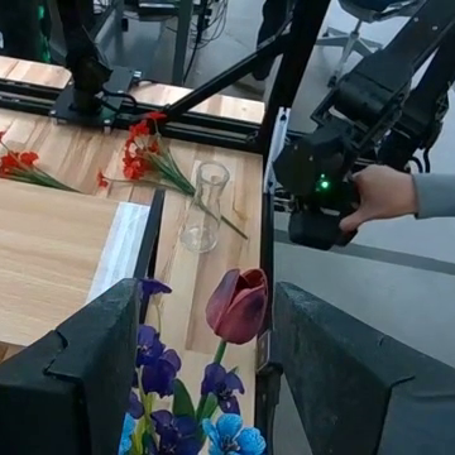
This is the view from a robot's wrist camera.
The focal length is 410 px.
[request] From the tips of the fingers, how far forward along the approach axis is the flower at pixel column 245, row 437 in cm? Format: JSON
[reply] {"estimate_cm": 6.5}
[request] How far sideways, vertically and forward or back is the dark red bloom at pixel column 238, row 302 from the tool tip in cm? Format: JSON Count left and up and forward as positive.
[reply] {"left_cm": -2.6, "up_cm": -6.4, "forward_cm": 11.1}
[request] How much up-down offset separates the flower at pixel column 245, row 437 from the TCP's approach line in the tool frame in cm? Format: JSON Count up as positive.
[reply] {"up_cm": -11.8}
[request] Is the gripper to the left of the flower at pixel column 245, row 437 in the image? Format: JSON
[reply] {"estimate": true}
